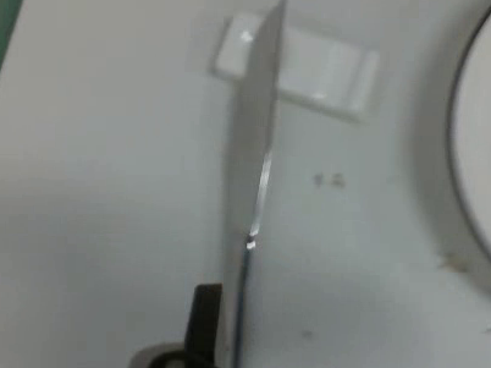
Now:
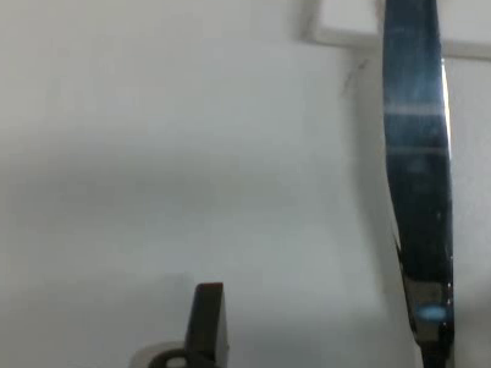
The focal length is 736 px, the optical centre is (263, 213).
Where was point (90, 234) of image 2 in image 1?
[65, 158]
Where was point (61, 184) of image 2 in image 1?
[56, 126]
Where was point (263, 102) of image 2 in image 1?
[180, 104]
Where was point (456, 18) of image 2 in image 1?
[287, 79]
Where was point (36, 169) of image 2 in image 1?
[44, 115]
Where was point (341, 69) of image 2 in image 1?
[227, 95]
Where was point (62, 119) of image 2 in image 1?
[67, 90]
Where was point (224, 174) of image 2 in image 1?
[149, 140]
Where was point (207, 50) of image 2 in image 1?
[156, 69]
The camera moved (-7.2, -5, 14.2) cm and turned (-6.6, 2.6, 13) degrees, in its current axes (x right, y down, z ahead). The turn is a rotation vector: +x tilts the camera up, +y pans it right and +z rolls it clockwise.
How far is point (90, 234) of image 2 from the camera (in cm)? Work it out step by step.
In image 1: (65, 158)
Lens distortion: small
With the camera's turn undone = (65, 158) rotated by (6.6, -2.6, -13) degrees = (9, 122)
Disparity in y = 122 - 234 = -112 px
Pixels from centre = 122 - 213 = -91 px
Depth = (focal length × move down - pixels from centre × move ahead) / disparity = (736 × (-5) - (-91) × 14.2) / (-112) = (-3680 - (-1292.2)) / (-112) = -2387.8 / (-112) = 21.3 cm
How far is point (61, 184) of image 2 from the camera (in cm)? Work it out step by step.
In image 1: (56, 126)
Lens distortion: small
With the camera's turn undone = (56, 126) rotated by (6.6, -2.6, -13) degrees = (-9, 92)
Disparity in y = 92 - 184 = -92 px
Pixels from centre = 92 - 213 = -121 px
Depth = (focal length × move down - pixels from centre × move ahead) / disparity = (736 × (-5) - (-121) × 14.2) / (-92) = (-3680 - (-1718.2)) / (-92) = -1961.8 / (-92) = 21.3 cm
